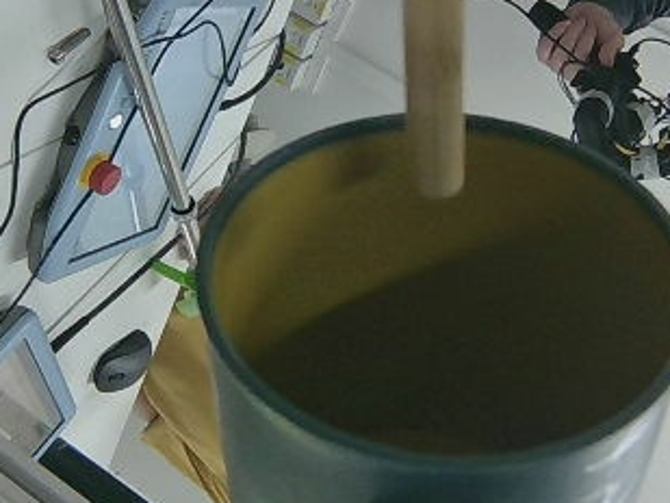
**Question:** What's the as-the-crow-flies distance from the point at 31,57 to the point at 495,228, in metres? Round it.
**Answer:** 0.62 m

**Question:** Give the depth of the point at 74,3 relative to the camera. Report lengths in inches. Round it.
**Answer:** 29 in

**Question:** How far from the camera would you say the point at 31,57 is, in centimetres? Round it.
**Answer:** 73 cm

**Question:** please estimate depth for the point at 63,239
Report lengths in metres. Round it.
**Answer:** 0.90 m

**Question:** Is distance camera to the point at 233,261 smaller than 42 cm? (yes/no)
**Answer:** Yes

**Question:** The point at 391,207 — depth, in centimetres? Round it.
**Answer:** 19 cm

